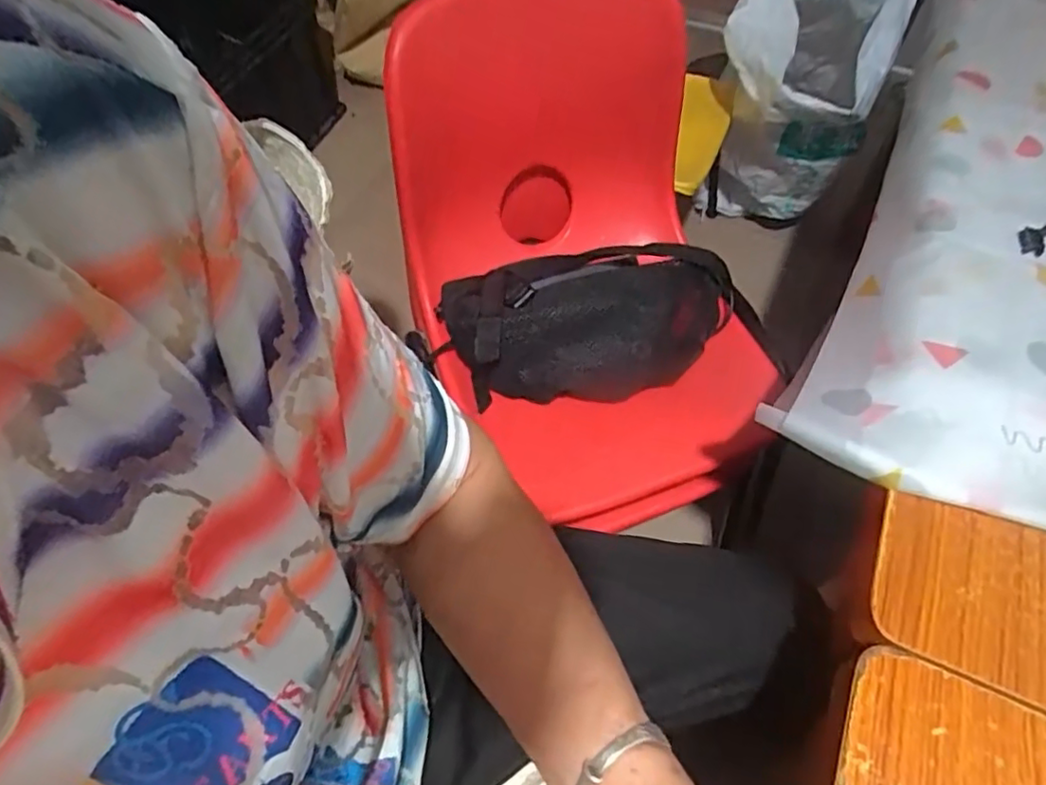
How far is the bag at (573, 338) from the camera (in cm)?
64.3
